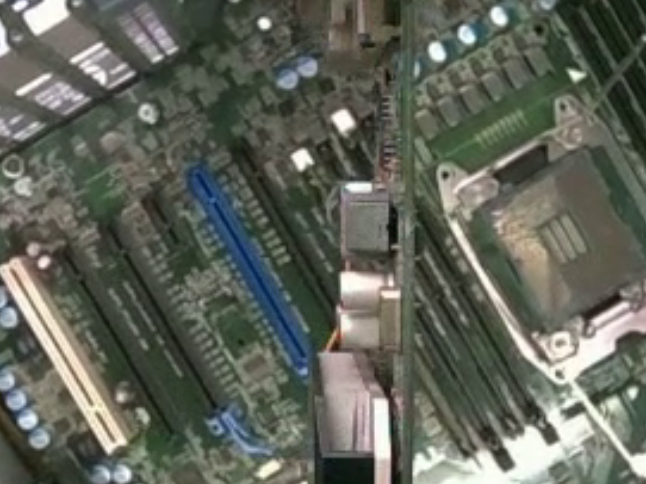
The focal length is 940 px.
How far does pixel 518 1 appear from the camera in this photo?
382mm

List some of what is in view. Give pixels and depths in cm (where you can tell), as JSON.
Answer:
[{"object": "CPU socket", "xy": [570, 230], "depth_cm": 38.3}, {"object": "gpu", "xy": [363, 387]}]

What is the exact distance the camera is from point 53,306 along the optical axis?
37.6cm

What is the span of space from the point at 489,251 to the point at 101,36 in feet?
0.576

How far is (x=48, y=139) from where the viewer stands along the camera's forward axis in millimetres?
380

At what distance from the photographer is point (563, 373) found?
0.374 m

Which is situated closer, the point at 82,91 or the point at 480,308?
the point at 82,91

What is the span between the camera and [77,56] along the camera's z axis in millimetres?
308

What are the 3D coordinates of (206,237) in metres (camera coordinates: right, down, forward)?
(-0.047, -0.002, 0.380)

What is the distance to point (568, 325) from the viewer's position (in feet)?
1.255

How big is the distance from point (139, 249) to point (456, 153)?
13.4 cm

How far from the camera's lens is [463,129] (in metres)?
0.382

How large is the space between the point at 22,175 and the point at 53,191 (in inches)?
0.57

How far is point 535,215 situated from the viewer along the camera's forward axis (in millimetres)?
382

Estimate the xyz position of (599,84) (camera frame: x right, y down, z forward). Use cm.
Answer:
(11.2, -6.4, 38.3)

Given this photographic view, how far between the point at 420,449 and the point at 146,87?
0.607ft

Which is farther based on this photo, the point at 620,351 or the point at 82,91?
the point at 620,351

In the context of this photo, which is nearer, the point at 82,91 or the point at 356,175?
the point at 82,91
